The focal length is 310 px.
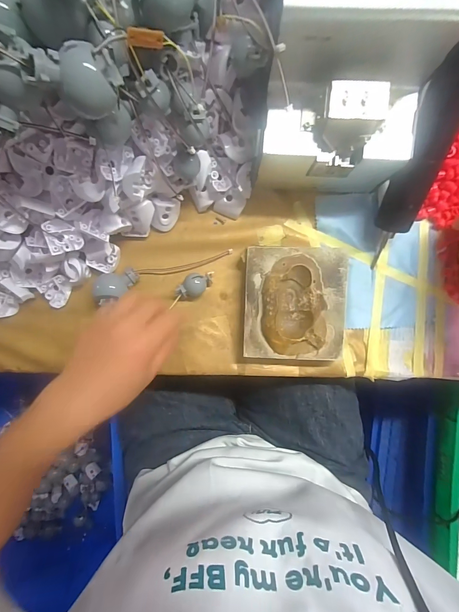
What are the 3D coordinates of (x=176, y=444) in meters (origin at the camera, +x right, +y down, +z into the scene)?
(-0.079, 0.206, 0.436)

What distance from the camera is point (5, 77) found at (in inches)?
7.13

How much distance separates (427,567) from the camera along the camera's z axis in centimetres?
25.0

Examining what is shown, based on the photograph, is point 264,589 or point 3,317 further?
point 3,317

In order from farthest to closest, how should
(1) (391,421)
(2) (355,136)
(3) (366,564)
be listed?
(1) (391,421) > (2) (355,136) > (3) (366,564)

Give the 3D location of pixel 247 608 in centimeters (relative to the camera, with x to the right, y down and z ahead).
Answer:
(1.2, 20.4, 19.3)

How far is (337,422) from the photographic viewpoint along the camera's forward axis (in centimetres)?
39.7

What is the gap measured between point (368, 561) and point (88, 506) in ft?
2.429

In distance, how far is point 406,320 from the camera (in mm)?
354

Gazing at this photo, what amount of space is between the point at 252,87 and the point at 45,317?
31.4cm

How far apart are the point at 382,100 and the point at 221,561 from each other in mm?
365

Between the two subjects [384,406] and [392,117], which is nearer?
[392,117]

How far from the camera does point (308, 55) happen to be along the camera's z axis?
0.269 m

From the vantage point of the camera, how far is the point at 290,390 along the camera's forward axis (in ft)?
1.313

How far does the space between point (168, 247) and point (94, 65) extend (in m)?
0.174

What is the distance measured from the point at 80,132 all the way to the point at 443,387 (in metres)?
0.752

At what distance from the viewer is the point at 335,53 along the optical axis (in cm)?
26.9

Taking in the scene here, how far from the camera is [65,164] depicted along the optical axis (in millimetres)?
279

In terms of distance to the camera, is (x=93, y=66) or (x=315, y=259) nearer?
(x=93, y=66)

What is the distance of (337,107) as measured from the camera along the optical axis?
0.259 metres

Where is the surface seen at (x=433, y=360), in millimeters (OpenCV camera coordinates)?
(220, 63, 355)

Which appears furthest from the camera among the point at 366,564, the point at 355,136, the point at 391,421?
the point at 391,421

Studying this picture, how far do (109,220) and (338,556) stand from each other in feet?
1.142
